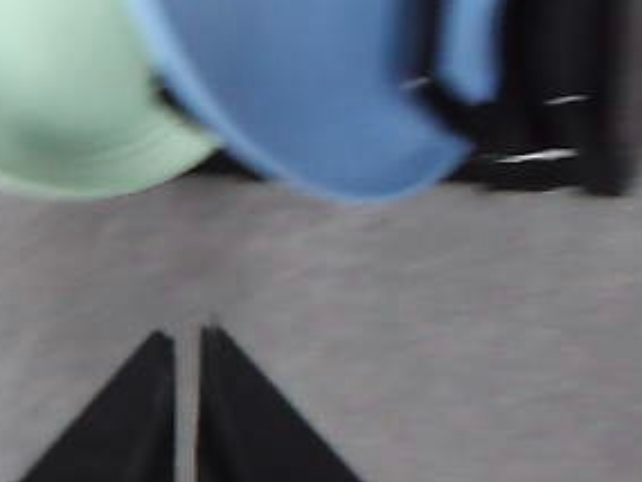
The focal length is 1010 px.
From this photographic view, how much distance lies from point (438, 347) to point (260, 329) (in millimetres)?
74

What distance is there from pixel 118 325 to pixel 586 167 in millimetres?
209

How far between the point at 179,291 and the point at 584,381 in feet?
0.555

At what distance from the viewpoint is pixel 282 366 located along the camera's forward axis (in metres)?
0.419

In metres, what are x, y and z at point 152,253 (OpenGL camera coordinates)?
(-0.076, -0.006, -0.459)

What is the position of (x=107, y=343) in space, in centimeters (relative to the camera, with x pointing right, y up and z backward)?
(-9.5, -4.6, -45.0)

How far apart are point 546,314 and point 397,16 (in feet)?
0.400

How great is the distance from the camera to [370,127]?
14.94 inches

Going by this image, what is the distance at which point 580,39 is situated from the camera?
0.331 metres

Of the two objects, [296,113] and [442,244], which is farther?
[442,244]

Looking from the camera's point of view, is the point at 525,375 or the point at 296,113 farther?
the point at 525,375

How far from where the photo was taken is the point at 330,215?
43.4cm

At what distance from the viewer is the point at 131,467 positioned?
0.291ft

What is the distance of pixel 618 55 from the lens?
15.72 inches

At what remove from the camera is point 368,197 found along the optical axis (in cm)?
35.3

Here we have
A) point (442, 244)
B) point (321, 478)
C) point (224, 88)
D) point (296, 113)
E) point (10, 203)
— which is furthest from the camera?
point (10, 203)

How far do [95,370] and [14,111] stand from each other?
119mm

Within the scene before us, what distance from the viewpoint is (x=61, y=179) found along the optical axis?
1.331ft

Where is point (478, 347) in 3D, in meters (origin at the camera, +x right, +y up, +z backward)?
(0.057, -0.039, -0.393)

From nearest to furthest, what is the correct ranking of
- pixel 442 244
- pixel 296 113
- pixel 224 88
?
pixel 224 88
pixel 296 113
pixel 442 244

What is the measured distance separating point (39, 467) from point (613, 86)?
33.0cm

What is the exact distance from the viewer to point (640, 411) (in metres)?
0.366

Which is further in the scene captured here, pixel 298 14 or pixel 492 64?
pixel 492 64
